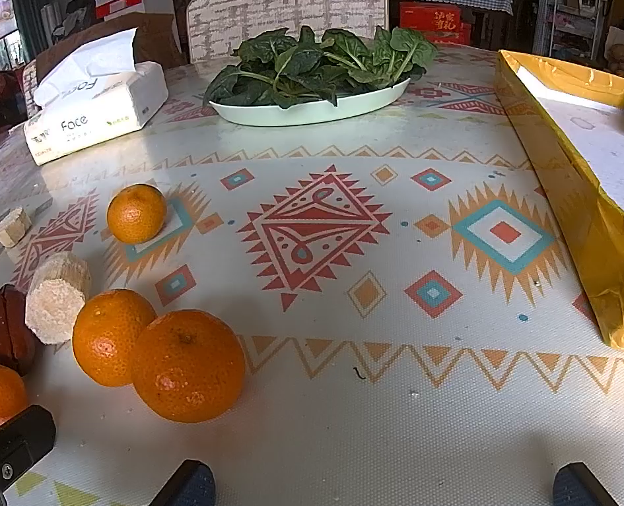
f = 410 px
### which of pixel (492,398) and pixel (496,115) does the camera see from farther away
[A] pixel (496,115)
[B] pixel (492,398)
A

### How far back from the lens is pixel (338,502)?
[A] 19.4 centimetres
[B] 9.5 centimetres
B

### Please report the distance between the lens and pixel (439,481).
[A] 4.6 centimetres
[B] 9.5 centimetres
B

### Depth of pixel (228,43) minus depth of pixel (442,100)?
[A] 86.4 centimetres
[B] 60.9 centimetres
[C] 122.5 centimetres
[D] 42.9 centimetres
D

